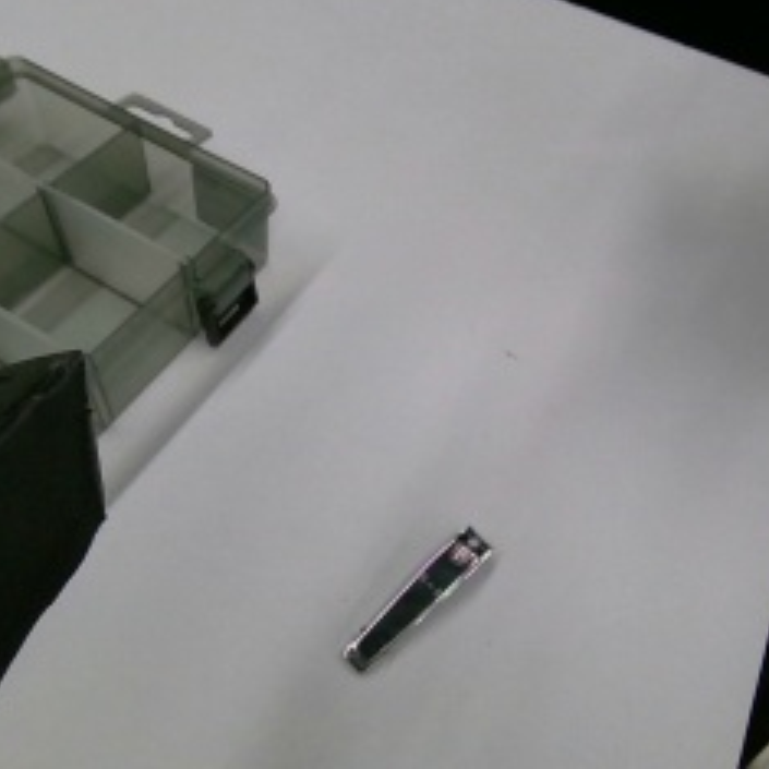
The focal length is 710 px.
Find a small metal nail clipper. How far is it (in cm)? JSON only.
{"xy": [420, 603], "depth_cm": 21.8}
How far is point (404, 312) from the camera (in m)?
0.292
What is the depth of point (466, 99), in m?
0.381
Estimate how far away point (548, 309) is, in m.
0.304
